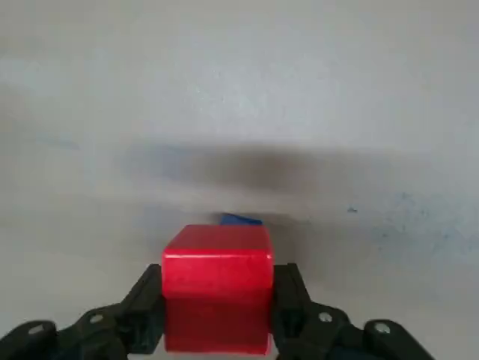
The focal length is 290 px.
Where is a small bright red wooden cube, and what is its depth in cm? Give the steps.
Position in the image: (217, 269)
Edges: (162, 287), (272, 290)
Size in pixels = √((272 − 162)² + (290 − 287)²) = 110 px
Physical size ≈ 4.5 cm
Distance = focal length × physical size / size in pixels = 290 × 4.5 / 110 = 11.9 cm
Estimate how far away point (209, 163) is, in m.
0.22
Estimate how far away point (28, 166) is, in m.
0.23
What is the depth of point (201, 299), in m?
0.12
